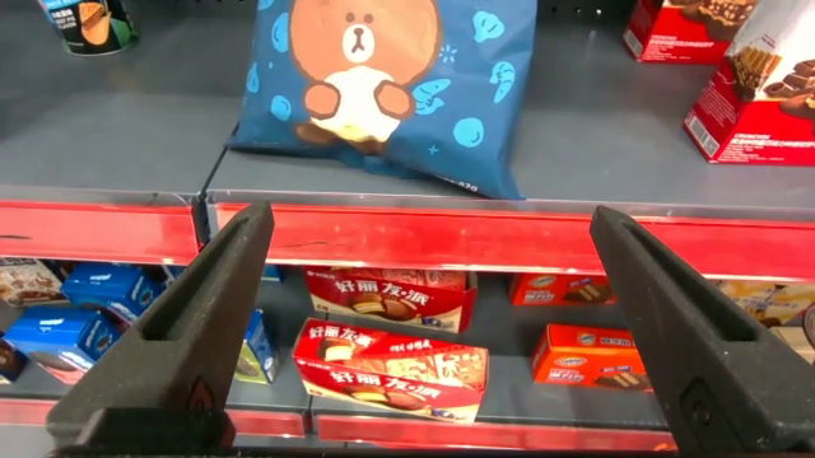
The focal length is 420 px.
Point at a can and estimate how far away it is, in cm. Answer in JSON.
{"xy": [92, 23], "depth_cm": 36.5}
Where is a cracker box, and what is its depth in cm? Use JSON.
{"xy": [405, 374], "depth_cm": 48.2}
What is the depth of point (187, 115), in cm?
31.8
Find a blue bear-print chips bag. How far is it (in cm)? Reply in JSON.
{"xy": [386, 78], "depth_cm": 21.0}
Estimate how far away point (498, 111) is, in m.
0.218
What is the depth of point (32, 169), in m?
0.277
